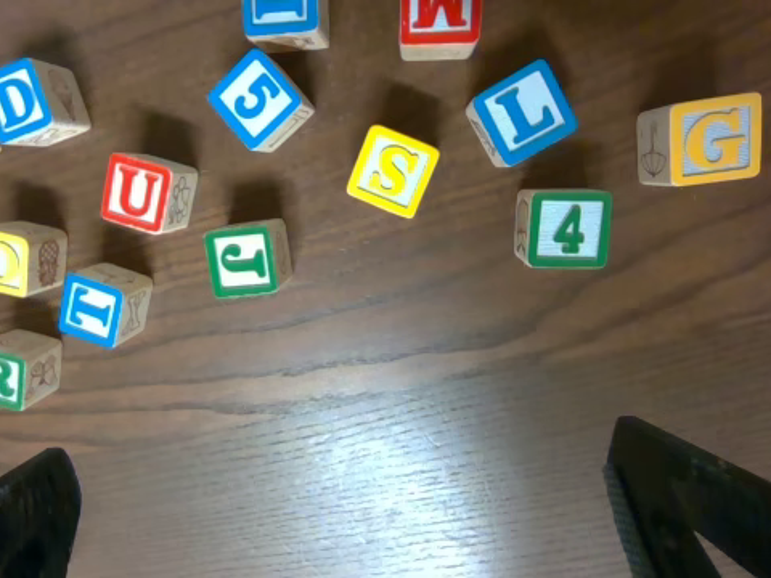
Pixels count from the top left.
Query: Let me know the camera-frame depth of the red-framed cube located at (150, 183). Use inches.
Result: Maybe 9.0in.
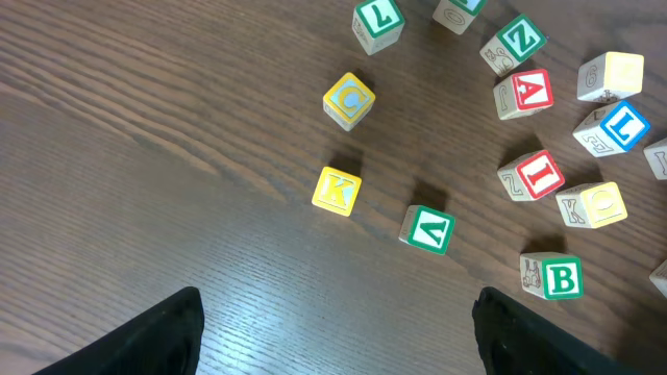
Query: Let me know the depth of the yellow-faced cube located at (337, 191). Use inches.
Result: Maybe 9.9in.
